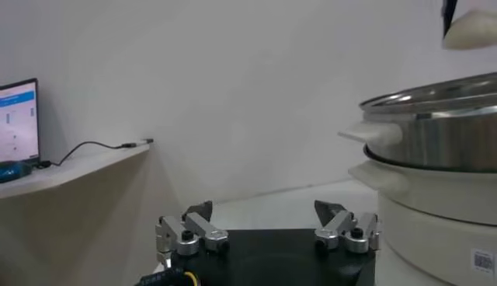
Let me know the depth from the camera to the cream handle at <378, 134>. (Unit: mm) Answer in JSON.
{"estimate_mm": 292}
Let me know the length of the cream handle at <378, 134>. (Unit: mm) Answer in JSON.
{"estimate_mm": 78}
